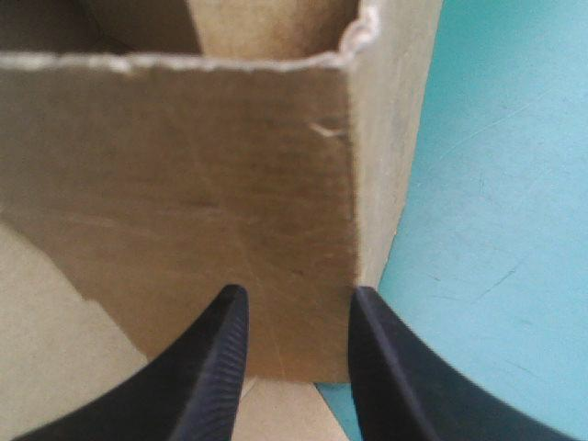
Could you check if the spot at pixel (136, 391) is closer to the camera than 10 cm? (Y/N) Y
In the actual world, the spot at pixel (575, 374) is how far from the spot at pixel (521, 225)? The distance is about 7.5 cm.
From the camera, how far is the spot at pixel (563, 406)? Somewhere near 19.9 cm.
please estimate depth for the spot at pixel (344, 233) Estimated at 10.6 cm.
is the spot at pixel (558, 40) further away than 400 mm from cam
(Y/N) N
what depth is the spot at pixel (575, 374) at Its depth is about 20.4 cm.
